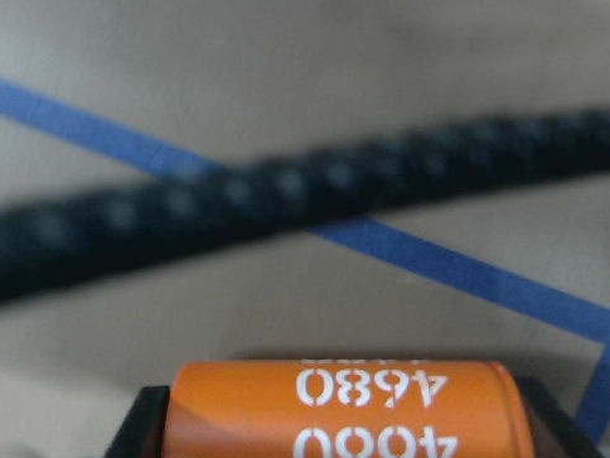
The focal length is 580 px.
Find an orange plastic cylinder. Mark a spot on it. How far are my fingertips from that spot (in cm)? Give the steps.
Where the fingertips would meet: pixel (333, 398), depth ~ 16.0 cm
Orange plastic cylinder: pixel (252, 425), depth ~ 12.7 cm
Forward = object depth - fingertip depth = 12.7 - 16.0 = -3.3 cm
Right of the fingertips ~ -2.0 cm
Down from the fingertips ~ -0.6 cm
Straight-line distance = sqrt(forward**2 + right**2 + down**2) = sqrt((-3.3)**2 + (-2.0)**2 + (-0.6)**2) = 3.9 cm
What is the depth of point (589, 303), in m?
0.166
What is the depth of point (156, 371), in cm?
17.1
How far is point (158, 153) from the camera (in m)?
0.168
